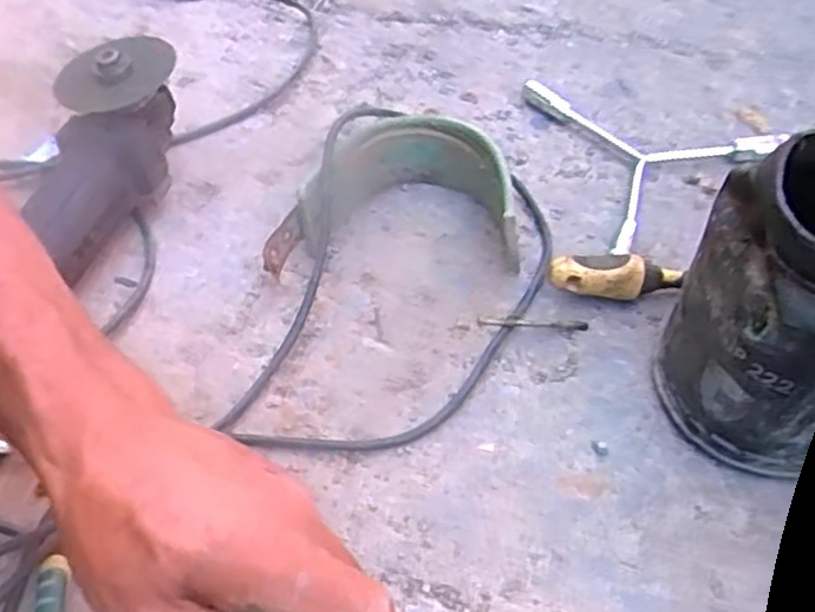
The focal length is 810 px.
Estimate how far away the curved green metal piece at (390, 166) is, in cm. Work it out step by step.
Edge pixels: (263, 247), (518, 240)
Real size across the line of sight ≈ 19.4 cm
Apparent size = √((518 - 263)² + (247 - 240)²) = 255 px
Distance from the camera = focal length × real size / apparent size = 810 × 19.4 / 255 = 61.6 cm
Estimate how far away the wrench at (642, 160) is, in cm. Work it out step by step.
Edge pixels: (524, 83), (786, 140)
Real size across the line of sight ≈ 23.5 cm
Apparent size = √((786 - 524)² + (140 - 83)²) = 268 px
Distance from the camera = focal length × real size / apparent size = 810 × 23.5 / 268 = 71.0 cm
